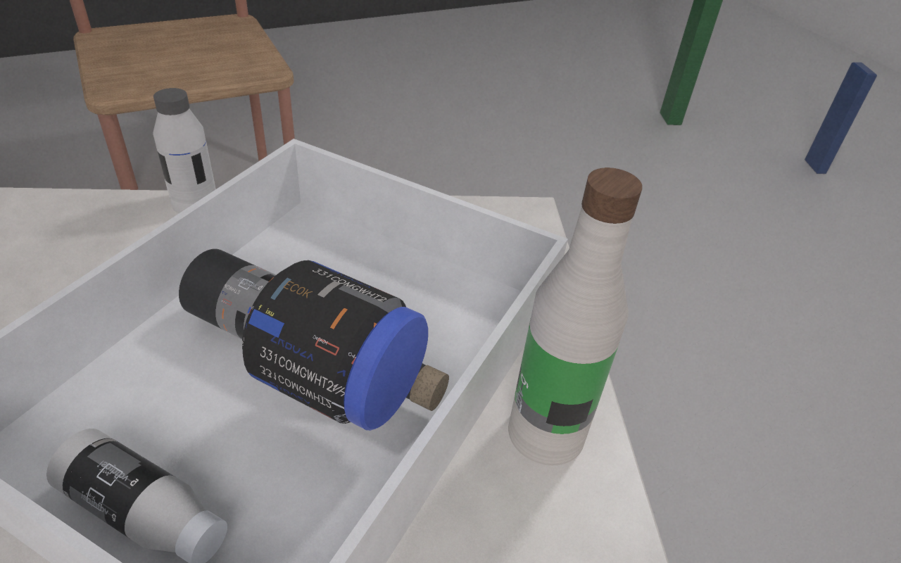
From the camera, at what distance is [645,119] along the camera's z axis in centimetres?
245.7

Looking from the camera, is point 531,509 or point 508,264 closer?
point 531,509

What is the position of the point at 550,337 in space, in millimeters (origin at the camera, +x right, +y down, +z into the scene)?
(63, 35, 414)

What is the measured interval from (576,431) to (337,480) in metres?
0.173

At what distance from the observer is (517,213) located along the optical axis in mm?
733

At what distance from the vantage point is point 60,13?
2480 millimetres

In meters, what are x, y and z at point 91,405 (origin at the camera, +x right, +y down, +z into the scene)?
(-0.273, 0.094, 0.503)

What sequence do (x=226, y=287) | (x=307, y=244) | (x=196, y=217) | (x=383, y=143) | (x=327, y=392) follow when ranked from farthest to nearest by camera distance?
(x=383, y=143) → (x=307, y=244) → (x=196, y=217) → (x=226, y=287) → (x=327, y=392)

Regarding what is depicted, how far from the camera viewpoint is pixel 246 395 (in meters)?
0.520

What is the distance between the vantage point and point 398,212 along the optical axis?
0.653 m

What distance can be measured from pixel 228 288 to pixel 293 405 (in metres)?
0.107

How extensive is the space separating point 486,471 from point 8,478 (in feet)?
1.088

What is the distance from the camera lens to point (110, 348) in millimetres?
547

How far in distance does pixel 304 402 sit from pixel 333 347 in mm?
53

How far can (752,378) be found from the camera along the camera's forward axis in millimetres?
1531

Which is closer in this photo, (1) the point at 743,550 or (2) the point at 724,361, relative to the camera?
(1) the point at 743,550

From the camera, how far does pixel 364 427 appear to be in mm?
416
